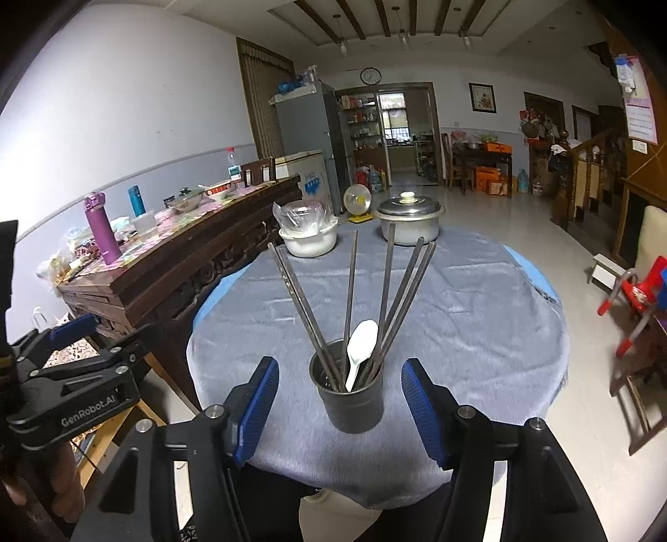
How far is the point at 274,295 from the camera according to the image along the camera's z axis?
1.968 feet

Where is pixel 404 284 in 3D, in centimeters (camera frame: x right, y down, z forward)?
(6.5, -1.0, 24.7)

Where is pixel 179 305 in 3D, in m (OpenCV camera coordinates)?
(-0.400, 0.030, 0.559)

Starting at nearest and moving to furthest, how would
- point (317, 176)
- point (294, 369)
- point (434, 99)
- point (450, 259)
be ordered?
point (294, 369)
point (450, 259)
point (317, 176)
point (434, 99)

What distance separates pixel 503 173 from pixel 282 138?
3.552 metres

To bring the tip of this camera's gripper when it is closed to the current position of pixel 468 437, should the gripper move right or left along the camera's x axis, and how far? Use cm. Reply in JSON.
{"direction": "right", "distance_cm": 4.0}

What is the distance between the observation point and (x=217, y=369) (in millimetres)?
415

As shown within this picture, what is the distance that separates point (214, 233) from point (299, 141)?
2.701 meters

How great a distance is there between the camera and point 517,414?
25.1cm

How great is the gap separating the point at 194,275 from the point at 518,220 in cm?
319.1

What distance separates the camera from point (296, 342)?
45.2cm

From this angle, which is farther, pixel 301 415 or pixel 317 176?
pixel 317 176

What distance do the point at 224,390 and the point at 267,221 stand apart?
0.709 m

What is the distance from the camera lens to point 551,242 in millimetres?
1841

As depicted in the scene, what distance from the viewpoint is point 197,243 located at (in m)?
0.598

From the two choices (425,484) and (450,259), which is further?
(450,259)

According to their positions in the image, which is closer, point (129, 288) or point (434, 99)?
point (129, 288)

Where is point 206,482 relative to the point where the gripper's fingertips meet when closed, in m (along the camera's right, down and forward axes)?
(-0.036, 0.014, -0.082)

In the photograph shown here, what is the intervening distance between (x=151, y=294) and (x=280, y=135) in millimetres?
3067

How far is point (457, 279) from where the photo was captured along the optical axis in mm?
534

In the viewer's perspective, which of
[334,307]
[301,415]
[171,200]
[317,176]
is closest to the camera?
[301,415]

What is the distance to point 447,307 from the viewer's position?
465 mm

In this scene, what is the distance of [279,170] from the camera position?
1749 millimetres

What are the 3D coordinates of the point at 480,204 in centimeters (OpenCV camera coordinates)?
(194.8, -122.4, 296.8)

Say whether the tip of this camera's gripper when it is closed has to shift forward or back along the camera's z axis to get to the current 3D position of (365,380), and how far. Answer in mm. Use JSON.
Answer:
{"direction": "forward", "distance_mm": 152}

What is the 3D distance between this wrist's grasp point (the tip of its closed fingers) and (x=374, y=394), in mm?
144

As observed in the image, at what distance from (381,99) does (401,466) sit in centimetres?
532.5
